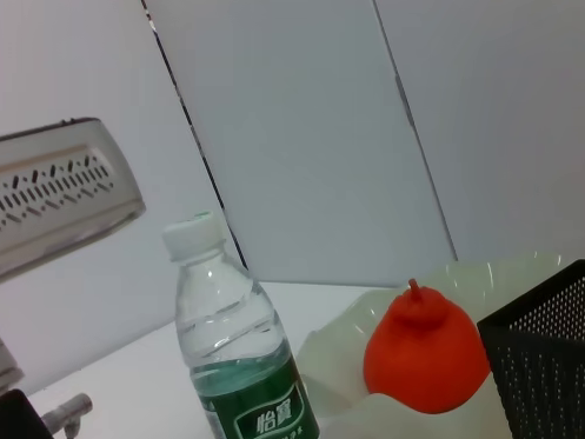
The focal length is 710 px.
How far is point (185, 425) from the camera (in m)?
0.584
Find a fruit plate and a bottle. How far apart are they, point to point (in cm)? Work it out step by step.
Fruit plate: at (366, 426), depth ≈ 40.5 cm
Bottle: at (239, 359), depth ≈ 40.0 cm
Offset across the image ≈ 8.1 cm
Depth offset = 40.5 - 40.0 = 0.5 cm
Straight-line distance = √(offset across the image² + depth offset²) = √(8.1² + 0.5²) = 8.1 cm
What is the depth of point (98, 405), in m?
0.699
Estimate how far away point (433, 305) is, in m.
0.478
